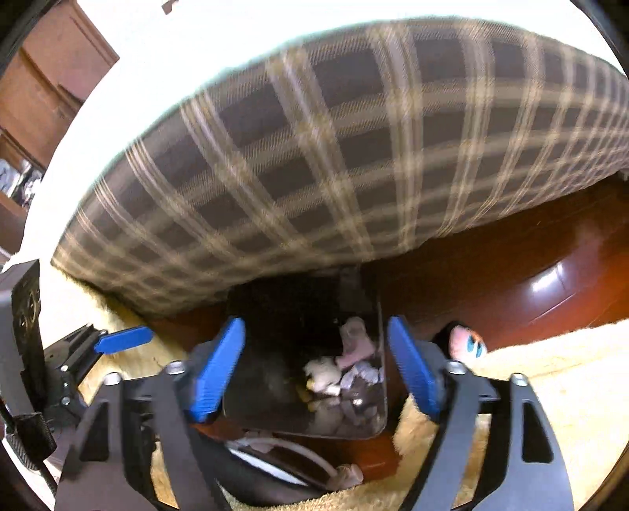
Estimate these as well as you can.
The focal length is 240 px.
How much distance separates the camera from the small pink toy at (466,342)?
290 millimeters
Estimate, in the real 3D scene, the distance from the small pink toy at (466,342) to the spot at pixel (188,195).
375 millimeters
Does the spot at pixel (188,195) sit beyond the 50 millimeters mark from the camera? Write 1 for yes and 0 for no.
1
Where along the depth axis is the spot at pixel (467,142), counting from the camera?
96 millimeters
